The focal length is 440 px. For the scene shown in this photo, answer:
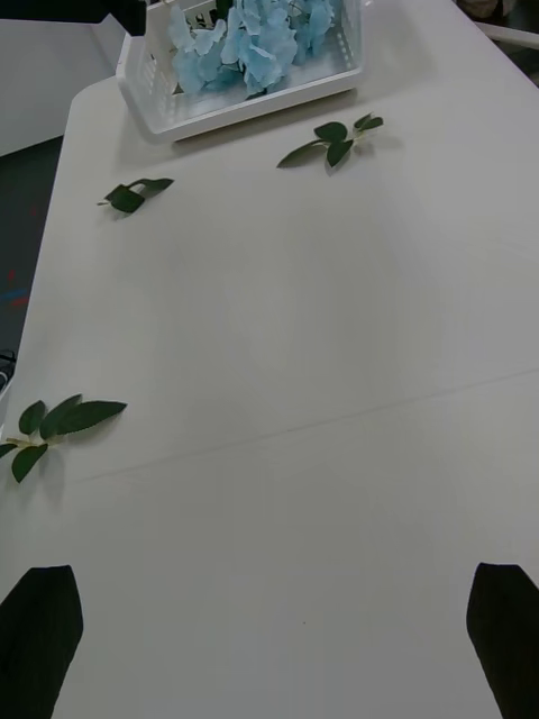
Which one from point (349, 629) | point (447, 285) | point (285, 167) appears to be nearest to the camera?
point (349, 629)

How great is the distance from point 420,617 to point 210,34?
32.76 inches

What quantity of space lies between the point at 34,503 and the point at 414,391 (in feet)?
1.28

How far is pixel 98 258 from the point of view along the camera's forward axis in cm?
62.1

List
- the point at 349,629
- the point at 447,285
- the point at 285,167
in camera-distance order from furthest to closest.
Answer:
the point at 285,167
the point at 447,285
the point at 349,629

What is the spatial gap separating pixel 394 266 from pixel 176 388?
0.27 metres

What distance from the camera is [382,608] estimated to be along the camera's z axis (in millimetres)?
319

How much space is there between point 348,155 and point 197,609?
1.827 ft

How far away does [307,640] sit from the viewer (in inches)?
12.65

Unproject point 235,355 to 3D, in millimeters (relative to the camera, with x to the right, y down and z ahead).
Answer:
(-30, -6, 470)

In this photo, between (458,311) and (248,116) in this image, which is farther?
(248,116)

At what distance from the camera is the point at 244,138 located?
26.69 inches

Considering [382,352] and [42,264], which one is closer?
[382,352]

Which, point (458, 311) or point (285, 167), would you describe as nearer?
point (458, 311)

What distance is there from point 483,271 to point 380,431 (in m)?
0.20

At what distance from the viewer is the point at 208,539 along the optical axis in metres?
0.38

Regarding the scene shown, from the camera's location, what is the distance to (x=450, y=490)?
34.7 centimetres

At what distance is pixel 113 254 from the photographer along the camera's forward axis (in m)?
0.62

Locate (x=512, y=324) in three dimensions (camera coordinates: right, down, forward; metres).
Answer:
(0.229, -0.034, 0.404)

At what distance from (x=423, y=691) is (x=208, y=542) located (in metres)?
0.19

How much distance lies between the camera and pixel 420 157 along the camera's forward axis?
55.0cm

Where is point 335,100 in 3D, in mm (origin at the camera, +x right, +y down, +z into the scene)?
(108, -395, 664)

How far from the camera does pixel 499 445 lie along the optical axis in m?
0.35
